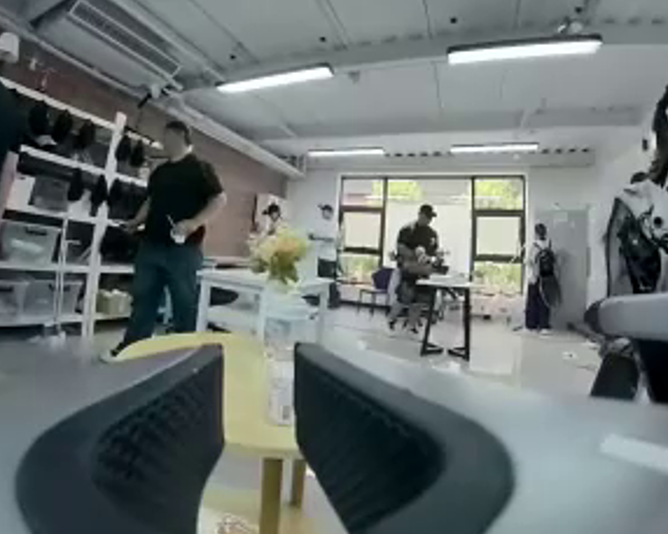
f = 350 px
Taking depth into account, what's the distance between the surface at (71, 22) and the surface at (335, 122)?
3.76 m
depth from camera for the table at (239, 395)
Roughly 0.59 m.
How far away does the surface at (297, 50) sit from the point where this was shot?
Maybe 2.97 m.
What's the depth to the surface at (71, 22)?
It's about 1.83 m away.
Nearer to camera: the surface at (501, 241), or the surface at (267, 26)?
The surface at (267, 26) is nearer the lens.
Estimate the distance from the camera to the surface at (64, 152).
It's roughly 2.21 m from the lens.
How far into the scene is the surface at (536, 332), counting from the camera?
Roughly 4.99 m.
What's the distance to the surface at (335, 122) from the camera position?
About 4.91 m from the camera.
